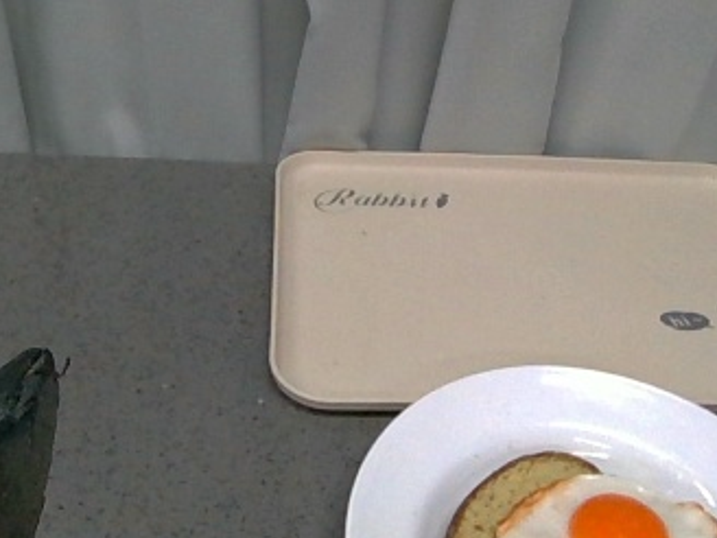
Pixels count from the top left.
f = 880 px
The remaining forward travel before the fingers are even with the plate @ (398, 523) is 18.9 cm.
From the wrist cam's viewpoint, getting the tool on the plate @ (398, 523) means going down.
